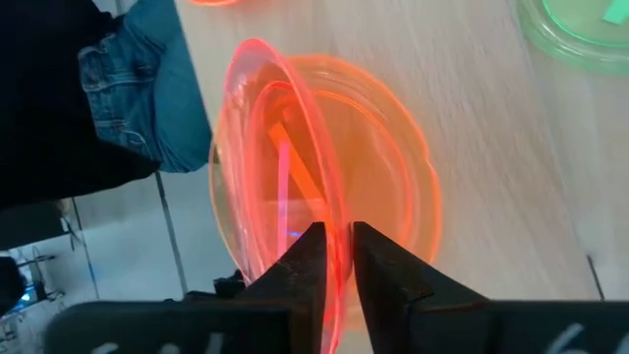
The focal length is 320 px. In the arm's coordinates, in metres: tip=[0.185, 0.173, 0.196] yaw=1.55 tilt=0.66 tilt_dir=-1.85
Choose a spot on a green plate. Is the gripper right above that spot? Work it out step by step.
Green plate: pixel (577, 29)
Spot straight below the gripper: (400, 202)
Offset right in the image ≈ 0.057 m
Offset up in the image ≈ 0.098 m
Image right, in the arm's axes = (cos(yaw), sin(yaw)) = (cos(1.55), sin(1.55)) = (0.021, 1.000)
Image up, in the arm's axes = (-sin(yaw), cos(yaw)) = (-1.000, 0.021)
Move = offset right * image right + offset up * image up = 0.057 * (0.021, 1.000) + 0.098 * (-1.000, 0.021) = (-0.097, 0.059) m
Target = tip + move = (0.185, 0.173) + (-0.097, 0.059) = (0.088, 0.232) m
Distance to move = sqrt((-0.097)^2 + 0.059^2) = 0.114 m
Lined up (within 0.02 m)? 0.114 >= 0.02, so no
